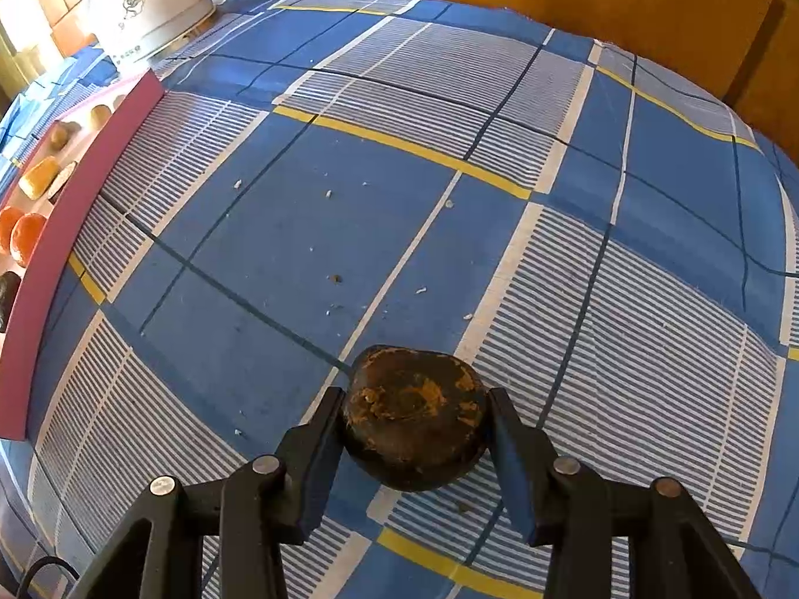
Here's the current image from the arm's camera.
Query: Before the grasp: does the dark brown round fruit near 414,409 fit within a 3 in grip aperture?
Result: yes
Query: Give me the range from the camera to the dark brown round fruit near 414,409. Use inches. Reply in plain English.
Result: I'd estimate 4.0 in.
